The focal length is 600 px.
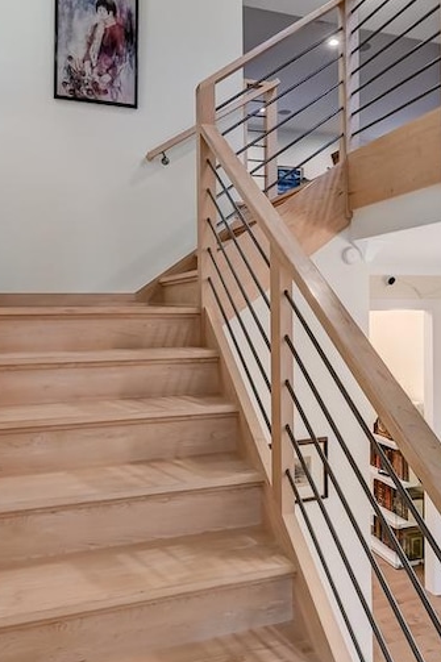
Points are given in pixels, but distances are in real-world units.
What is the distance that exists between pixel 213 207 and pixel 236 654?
1898 millimetres

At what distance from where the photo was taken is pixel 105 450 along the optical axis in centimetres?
211

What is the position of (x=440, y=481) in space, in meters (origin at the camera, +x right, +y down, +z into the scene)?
(0.41, 0.28, 1.15)

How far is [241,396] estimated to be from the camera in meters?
2.24

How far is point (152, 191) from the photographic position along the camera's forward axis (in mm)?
4099

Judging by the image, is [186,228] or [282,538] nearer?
[282,538]

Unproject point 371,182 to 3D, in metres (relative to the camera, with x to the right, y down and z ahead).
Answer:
(0.71, -0.70, 2.78)

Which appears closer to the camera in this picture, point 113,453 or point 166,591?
point 166,591

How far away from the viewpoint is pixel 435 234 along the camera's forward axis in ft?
9.01

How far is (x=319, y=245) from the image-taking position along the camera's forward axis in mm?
2956

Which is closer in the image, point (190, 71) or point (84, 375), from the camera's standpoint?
point (84, 375)

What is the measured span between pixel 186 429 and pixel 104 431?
0.95 ft

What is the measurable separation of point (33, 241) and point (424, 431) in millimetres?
3130

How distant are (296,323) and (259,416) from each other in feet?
3.21

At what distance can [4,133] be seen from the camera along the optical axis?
3.73 meters

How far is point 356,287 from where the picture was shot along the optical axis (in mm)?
3191

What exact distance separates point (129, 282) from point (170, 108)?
1.25 meters

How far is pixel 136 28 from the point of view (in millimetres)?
3992

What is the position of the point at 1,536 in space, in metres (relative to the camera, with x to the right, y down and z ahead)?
(-0.61, 0.57, 1.76)

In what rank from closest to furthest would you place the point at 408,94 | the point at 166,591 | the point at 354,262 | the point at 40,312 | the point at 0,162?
the point at 166,591 < the point at 40,312 < the point at 354,262 < the point at 0,162 < the point at 408,94

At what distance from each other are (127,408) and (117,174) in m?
2.25

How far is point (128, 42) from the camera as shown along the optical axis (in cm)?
397

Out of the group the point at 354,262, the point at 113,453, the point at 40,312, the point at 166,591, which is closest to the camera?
the point at 166,591
